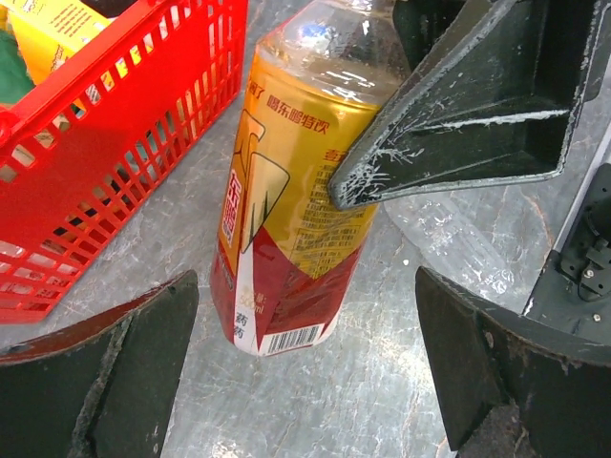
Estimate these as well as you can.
What's the straight-line gap from fingertip to the bottle? I need it in mm. The bottle is located 77 millimetres from the end effector's fingertips.
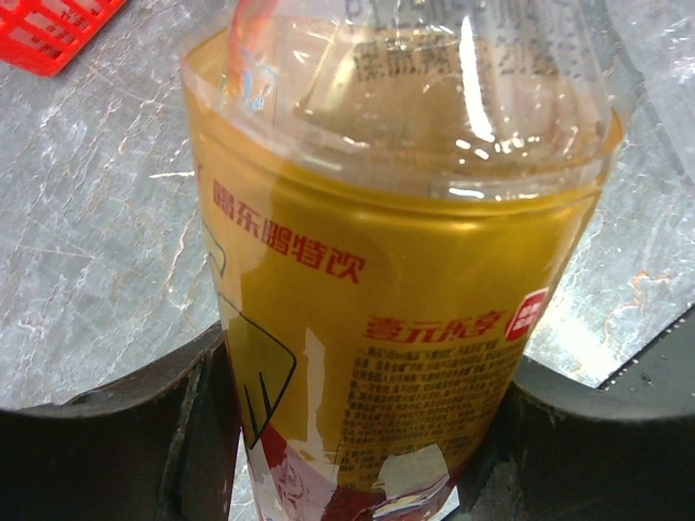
What's the straight-line gap from fingertip to the bottle at 377,233? I need it in mm. The bottle at 377,233 is located 96 millimetres from the end effector's fingertips.
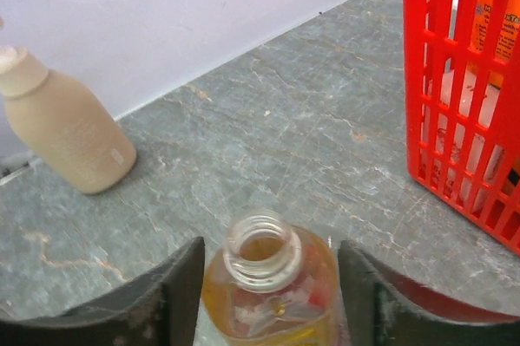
What's the straight-line gap from fingertip to the cap at 23,73? I need it in mm. The cap at 23,73 is located 309 millimetres from the end effector's fingertips.
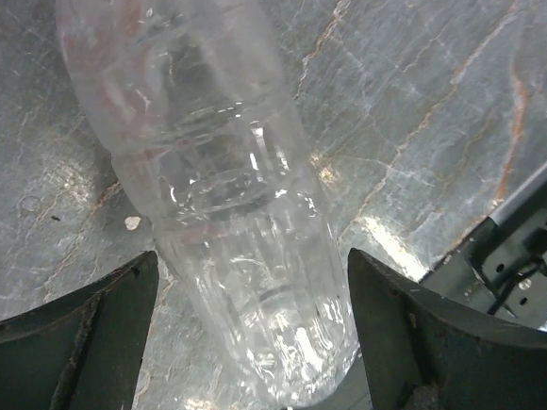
What's the straight-line gap from fingertip to the bottle? I need it in mm. The bottle is located 80 millimetres from the end effector's fingertips.
